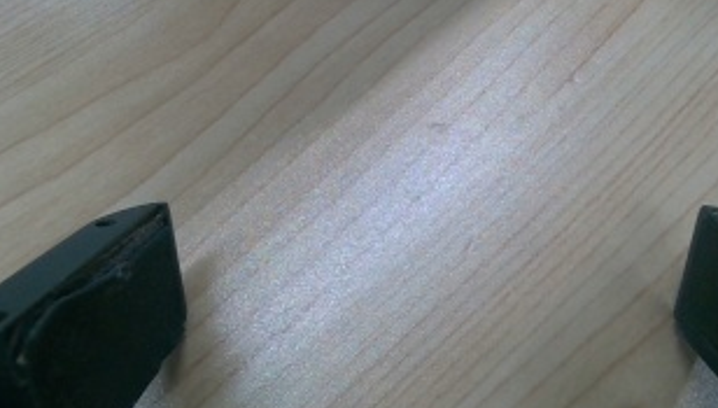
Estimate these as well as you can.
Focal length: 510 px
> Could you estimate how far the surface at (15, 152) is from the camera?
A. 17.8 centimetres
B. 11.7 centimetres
B.
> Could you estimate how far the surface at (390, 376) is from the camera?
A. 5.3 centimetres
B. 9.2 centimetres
B.
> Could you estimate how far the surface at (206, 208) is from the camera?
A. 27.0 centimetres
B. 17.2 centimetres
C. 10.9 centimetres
C.
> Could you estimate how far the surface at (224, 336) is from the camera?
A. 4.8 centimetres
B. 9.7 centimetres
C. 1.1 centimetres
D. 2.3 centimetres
B.
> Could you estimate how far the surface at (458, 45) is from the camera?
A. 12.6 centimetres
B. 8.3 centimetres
A.
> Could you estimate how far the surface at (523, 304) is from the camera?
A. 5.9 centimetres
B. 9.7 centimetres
B.
